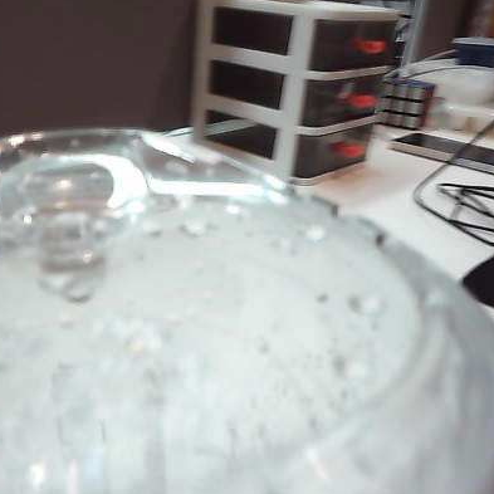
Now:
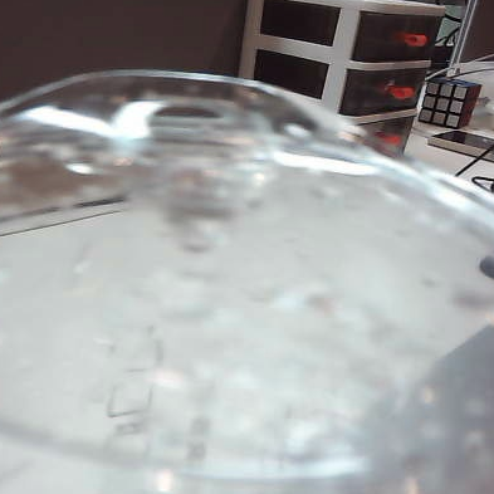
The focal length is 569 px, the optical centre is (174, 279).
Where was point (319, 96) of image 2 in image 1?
[278, 107]
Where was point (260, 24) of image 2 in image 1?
[212, 34]
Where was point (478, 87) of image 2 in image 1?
[433, 87]
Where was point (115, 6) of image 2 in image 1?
[57, 22]
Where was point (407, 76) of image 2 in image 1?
[366, 83]
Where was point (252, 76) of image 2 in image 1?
[204, 88]
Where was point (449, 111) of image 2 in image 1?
[406, 112]
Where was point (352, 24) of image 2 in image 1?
[307, 32]
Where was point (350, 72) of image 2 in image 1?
[308, 82]
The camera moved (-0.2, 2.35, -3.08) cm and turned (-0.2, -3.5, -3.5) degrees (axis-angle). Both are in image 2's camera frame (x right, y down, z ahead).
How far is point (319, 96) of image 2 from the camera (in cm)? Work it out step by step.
Match in image 1: (278, 107)
Lens distortion: small
Corrected for the turn = (278, 107) rotated by (0.2, 3.5, 3.5) degrees = (325, 110)
Shift in y = 110 - 96 = 14 px
Pixels from centre = 110 - 279 = -169 px
Depth = (focal length * move down - pixels from centre * move ahead) / shift = (569 * 2.35 - (-169) * (-3.08)) / 14 = (1337.15 - 520.52) / 14 = 816.63 / 14 = 58.3 cm
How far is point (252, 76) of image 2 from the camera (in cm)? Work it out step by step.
Match in image 1: (204, 88)
Lens distortion: small
Corrected for the turn = (204, 88) rotated by (0.2, 3.5, 3.5) degrees = (251, 88)
Shift in y = 88 - 76 = 12 px
Pixels from centre = 88 - 279 = -191 px
Depth = (focal length * move down - pixels from centre * move ahead) / shift = (569 * 2.35 - (-191) * (-3.08)) / 12 = (1337.15 - 588.28) / 12 = 748.87 / 12 = 62.4 cm
